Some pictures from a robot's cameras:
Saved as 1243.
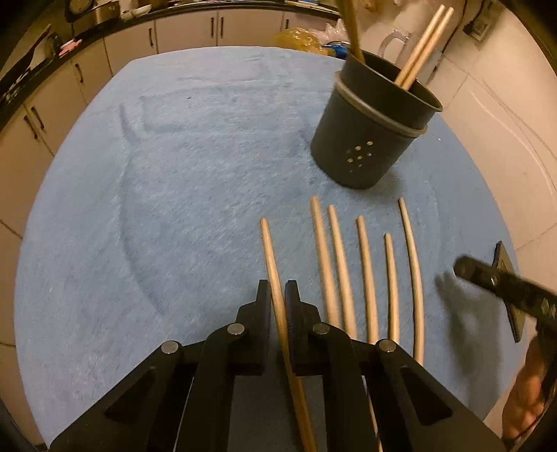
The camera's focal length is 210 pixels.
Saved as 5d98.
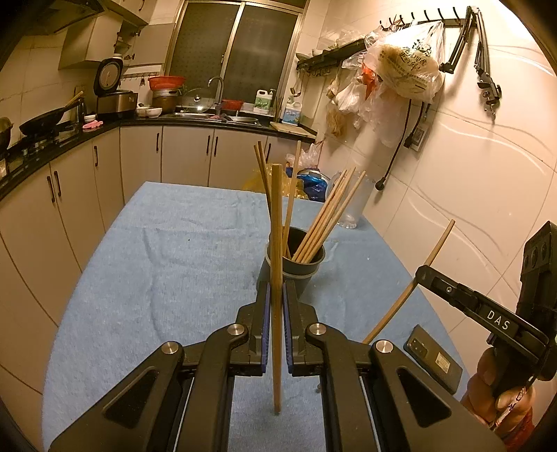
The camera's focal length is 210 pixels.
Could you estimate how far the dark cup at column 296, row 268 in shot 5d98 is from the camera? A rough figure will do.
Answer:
About 268mm.
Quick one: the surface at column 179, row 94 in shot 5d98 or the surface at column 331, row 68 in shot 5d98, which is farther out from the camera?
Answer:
The surface at column 179, row 94 in shot 5d98.
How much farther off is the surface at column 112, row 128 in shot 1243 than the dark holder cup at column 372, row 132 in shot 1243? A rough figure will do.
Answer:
About 51mm.
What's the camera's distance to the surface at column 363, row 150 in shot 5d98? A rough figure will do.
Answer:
About 888mm.
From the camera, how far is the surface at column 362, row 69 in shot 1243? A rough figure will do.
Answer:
About 90mm.
